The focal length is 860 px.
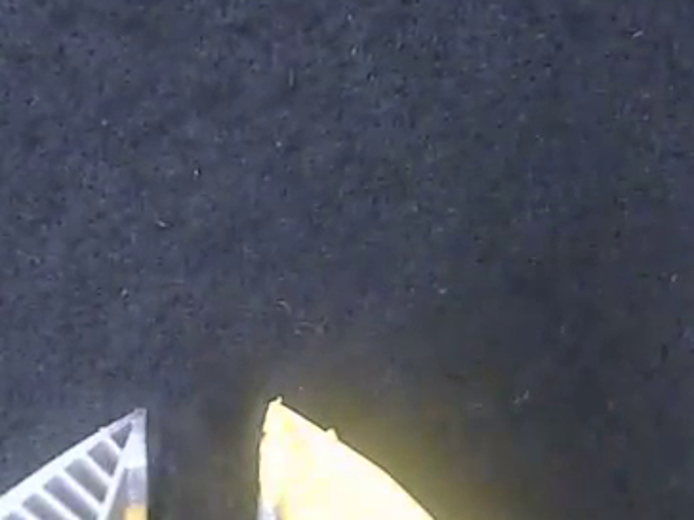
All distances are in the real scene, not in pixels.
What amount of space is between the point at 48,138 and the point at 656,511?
12.9 cm

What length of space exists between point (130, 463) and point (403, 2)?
0.098 metres

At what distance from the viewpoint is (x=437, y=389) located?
0.517 ft

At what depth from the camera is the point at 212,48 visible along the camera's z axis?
153 mm

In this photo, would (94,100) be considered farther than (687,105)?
No

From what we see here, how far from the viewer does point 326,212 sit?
0.510ft

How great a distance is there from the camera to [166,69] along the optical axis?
0.493 ft

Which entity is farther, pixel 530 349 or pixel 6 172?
pixel 530 349

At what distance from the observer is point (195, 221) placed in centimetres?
14.9

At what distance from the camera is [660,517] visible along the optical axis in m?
0.167

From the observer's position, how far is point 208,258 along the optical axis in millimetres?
149

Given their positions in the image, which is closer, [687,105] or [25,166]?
[25,166]

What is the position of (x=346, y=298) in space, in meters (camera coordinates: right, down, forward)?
(0.000, 0.007, 0.155)

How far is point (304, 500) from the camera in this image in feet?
0.362

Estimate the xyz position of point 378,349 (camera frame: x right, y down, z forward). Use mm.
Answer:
(6, 16, 155)

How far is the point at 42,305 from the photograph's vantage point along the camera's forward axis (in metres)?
0.140

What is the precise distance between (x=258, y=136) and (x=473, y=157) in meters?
0.040

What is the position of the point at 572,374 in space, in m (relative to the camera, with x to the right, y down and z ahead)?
(0.041, 0.021, 0.165)

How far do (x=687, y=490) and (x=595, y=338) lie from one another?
3.4 centimetres
